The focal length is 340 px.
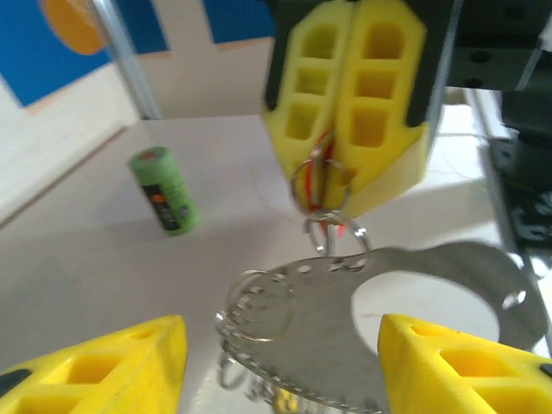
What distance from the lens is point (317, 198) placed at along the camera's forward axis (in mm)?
103

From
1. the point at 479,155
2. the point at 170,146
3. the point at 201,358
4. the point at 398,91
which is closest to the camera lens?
the point at 398,91

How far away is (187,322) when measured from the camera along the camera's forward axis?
33.8 centimetres

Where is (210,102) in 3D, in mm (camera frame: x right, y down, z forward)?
(-160, -251, 815)

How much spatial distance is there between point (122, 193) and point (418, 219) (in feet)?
1.476

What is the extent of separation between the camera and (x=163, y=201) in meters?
0.409

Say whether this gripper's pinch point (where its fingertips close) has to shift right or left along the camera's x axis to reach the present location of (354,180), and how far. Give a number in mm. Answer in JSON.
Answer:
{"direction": "right", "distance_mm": 21}

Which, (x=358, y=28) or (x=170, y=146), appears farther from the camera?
(x=170, y=146)

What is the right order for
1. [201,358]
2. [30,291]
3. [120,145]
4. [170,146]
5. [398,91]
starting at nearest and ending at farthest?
1. [398,91]
2. [201,358]
3. [30,291]
4. [170,146]
5. [120,145]

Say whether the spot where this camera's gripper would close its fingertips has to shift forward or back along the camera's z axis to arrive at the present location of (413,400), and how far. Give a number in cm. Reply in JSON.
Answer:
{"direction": "back", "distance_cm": 2.2}

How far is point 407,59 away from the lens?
91 mm

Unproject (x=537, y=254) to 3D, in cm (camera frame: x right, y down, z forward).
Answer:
(25.0, 4.5, 32.1)

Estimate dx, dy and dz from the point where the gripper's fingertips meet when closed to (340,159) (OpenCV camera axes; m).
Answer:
(0.017, -0.049, 0.006)

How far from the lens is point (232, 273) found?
1.234 feet

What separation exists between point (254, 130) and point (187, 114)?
0.969ft

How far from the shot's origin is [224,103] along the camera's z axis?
805mm

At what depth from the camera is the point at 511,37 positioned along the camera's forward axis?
0.114 m

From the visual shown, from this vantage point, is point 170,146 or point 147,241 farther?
point 170,146

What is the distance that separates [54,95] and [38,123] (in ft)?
0.229

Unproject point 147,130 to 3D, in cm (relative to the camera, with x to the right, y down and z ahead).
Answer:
(-28.8, -16.9, 75.1)

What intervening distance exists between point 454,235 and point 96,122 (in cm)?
73.8

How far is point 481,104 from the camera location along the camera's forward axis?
556mm

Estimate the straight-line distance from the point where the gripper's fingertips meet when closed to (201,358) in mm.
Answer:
244

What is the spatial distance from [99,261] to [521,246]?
1.583 ft

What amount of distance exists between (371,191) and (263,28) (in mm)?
672

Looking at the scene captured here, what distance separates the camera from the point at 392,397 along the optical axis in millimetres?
85
